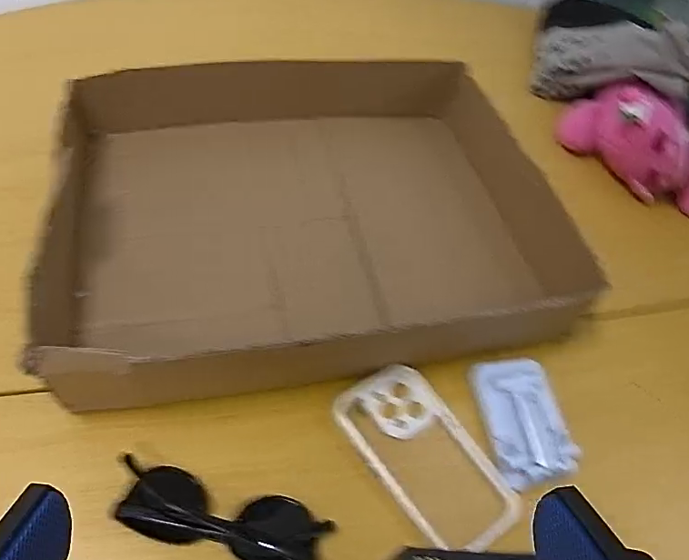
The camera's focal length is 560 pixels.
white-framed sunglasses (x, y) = no white-framed sunglasses in this image
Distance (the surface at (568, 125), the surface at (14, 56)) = 793 millimeters
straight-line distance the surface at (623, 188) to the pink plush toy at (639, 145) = 75 millimeters
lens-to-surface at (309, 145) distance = 593 millimeters
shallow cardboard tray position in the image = (311, 354)
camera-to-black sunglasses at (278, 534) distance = 329 millimeters
